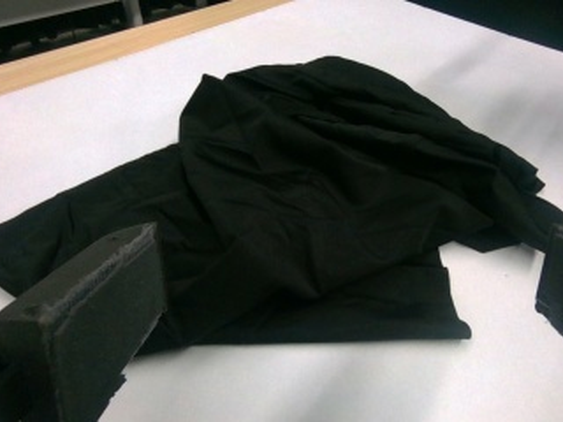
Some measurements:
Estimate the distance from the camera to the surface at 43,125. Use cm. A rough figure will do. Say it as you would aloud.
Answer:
twenty-nine centimetres
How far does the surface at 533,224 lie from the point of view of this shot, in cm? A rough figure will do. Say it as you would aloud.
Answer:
twenty-one centimetres
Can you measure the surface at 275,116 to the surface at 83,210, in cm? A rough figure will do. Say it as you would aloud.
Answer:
twelve centimetres
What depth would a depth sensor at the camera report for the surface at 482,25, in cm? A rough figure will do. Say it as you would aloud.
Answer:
fifty centimetres
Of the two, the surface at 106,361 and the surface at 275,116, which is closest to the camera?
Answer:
the surface at 106,361
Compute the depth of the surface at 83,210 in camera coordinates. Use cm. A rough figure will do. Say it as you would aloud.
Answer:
twenty-three centimetres
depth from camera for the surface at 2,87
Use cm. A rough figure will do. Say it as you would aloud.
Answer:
thirty-seven centimetres
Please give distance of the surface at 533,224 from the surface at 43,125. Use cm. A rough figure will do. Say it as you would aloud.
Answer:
thirty-four centimetres
